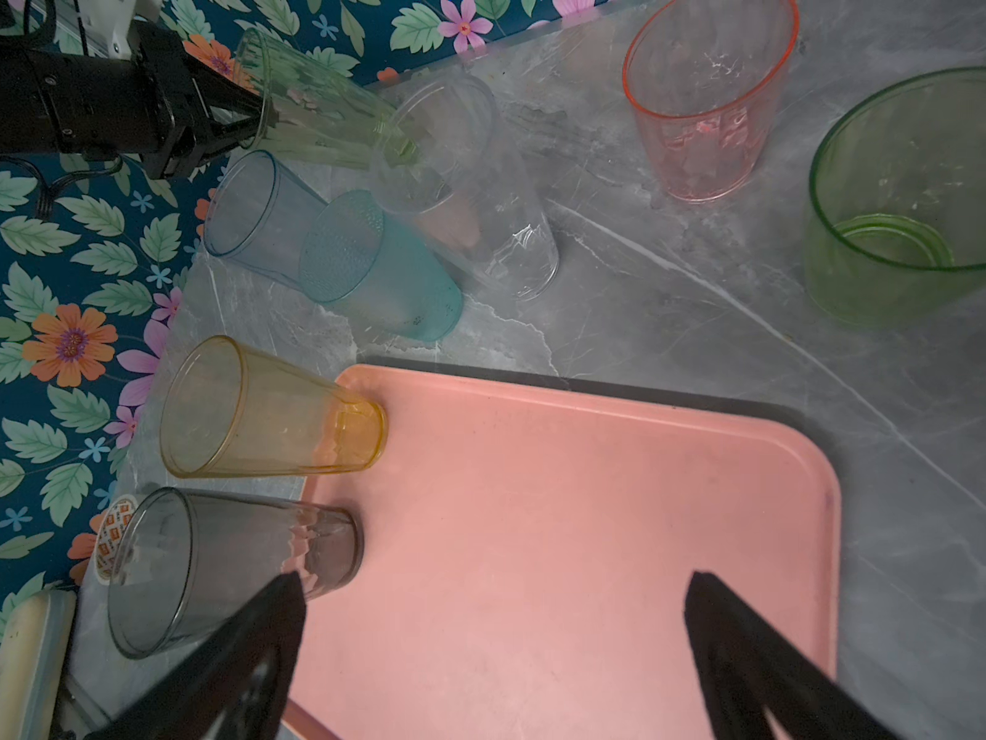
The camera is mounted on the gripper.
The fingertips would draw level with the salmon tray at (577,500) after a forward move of 0.14 m.
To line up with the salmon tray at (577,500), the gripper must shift right.
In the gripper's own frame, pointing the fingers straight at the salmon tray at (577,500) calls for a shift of 0.06 m right and 0.11 m down.
